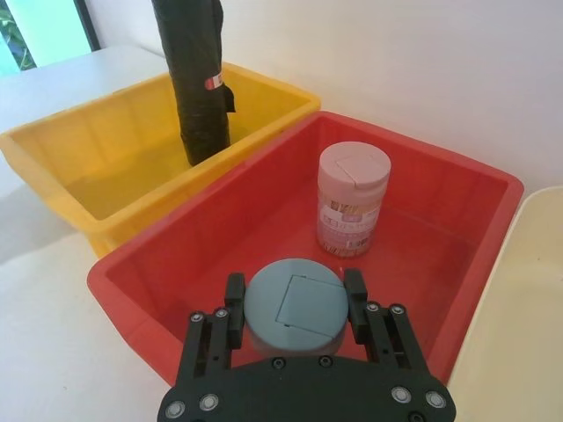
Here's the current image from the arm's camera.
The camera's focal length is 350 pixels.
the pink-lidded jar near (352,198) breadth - 4.6 cm
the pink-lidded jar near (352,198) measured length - 8.9 cm
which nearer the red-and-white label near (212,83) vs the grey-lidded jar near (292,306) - The grey-lidded jar
